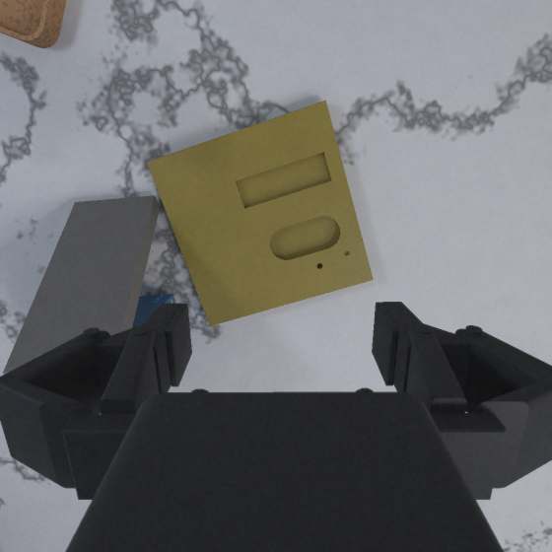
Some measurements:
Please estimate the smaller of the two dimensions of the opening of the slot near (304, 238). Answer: approx. 3cm
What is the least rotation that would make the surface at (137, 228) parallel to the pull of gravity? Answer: approx. 38 deg
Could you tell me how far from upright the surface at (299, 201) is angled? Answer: approx. 90 deg
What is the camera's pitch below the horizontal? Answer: approx. 74 deg
